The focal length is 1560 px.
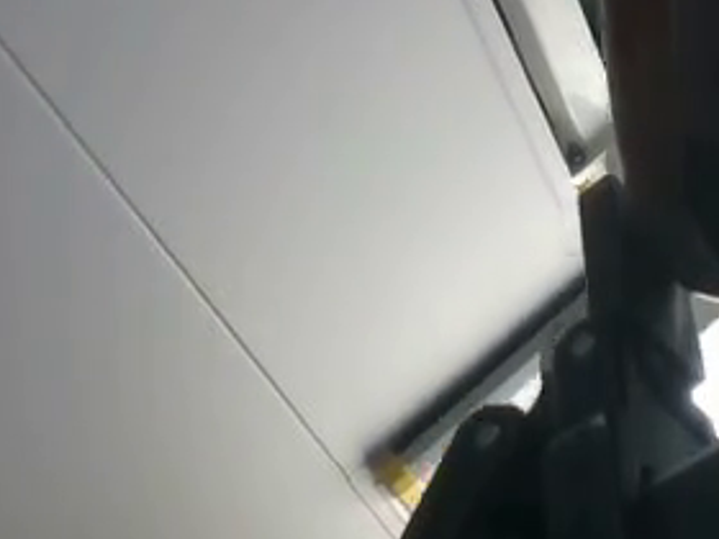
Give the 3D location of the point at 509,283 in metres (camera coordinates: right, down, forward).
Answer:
(0.193, 0.017, 2.004)

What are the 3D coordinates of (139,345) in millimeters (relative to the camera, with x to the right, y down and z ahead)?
(-242, 85, 1752)

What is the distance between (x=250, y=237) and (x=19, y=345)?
272 millimetres

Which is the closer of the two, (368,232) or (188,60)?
(188,60)

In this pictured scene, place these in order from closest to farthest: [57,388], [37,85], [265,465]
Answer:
[37,85] → [57,388] → [265,465]

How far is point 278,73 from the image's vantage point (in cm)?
164.4

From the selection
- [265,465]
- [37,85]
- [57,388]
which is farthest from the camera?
[265,465]

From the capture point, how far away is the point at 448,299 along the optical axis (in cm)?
196.3

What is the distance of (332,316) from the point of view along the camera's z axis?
73.98 inches

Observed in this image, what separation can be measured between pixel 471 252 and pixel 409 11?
14.24 inches

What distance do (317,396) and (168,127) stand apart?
1.539ft

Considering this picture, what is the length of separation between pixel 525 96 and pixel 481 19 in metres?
0.135

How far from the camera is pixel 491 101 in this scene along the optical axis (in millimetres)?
1810

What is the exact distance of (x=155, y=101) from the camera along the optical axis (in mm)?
1589

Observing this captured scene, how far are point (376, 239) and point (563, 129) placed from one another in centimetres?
27.4

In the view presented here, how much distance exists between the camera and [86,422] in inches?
69.91

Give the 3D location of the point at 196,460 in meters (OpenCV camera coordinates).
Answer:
(-0.198, 0.233, 1.908)

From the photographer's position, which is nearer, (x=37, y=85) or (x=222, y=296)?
(x=37, y=85)

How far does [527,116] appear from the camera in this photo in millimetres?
1852

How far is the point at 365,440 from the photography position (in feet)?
6.693

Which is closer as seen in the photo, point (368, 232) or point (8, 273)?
point (8, 273)

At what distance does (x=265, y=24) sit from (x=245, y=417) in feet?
1.709

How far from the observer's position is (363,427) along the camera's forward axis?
202.4 centimetres
